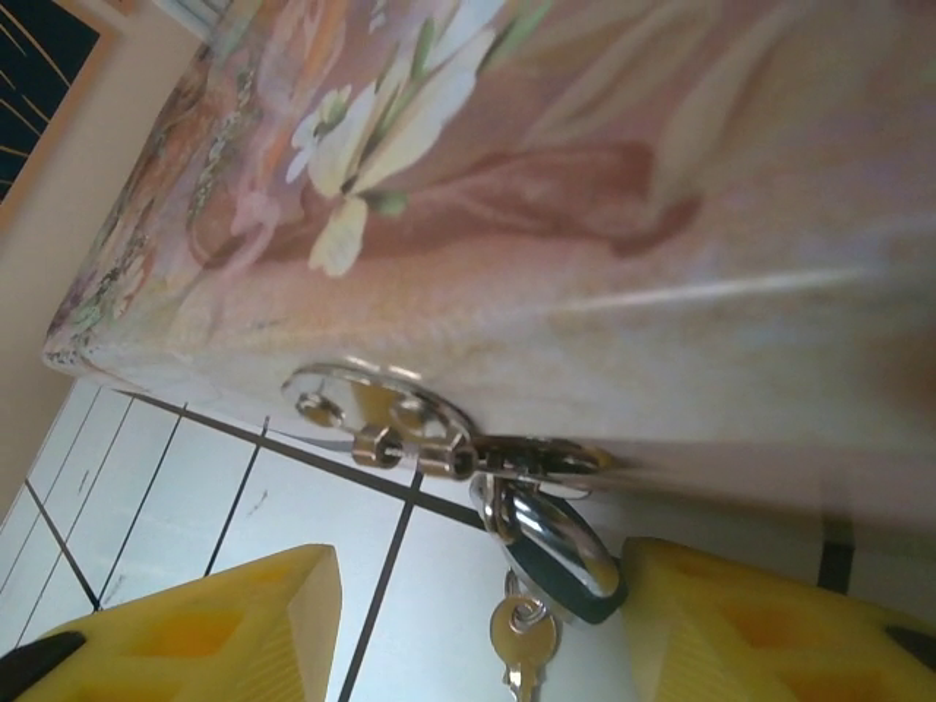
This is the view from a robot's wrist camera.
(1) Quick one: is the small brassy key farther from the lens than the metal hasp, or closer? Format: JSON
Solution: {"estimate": "farther"}
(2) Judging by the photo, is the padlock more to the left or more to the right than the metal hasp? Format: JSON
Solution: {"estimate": "right"}
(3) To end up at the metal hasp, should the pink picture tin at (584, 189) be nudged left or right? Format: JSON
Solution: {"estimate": "left"}
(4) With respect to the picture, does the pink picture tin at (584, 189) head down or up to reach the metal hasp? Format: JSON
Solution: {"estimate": "down"}
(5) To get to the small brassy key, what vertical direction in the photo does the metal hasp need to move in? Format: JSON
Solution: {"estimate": "down"}
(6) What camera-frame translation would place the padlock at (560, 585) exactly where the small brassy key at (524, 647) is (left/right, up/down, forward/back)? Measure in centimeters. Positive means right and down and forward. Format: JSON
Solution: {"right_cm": -0.2, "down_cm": 2.7, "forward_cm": 3.5}
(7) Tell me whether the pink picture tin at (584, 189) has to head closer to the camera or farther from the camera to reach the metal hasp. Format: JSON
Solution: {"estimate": "farther"}
